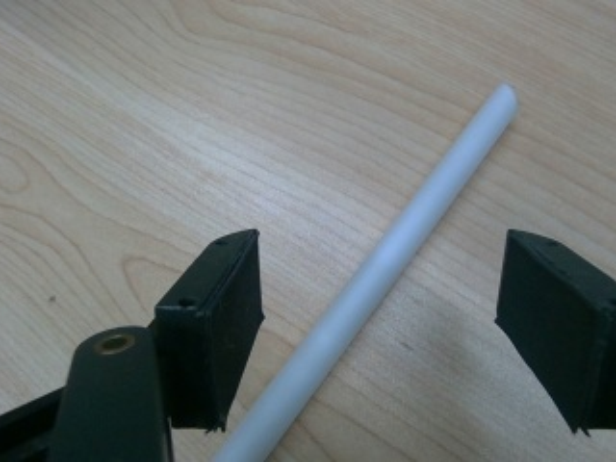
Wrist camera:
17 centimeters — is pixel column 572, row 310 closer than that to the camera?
yes
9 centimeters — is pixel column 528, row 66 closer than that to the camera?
no
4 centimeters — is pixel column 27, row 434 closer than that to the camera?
no
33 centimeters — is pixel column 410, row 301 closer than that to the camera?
yes
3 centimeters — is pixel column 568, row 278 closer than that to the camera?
no
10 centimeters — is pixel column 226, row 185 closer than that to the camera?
no
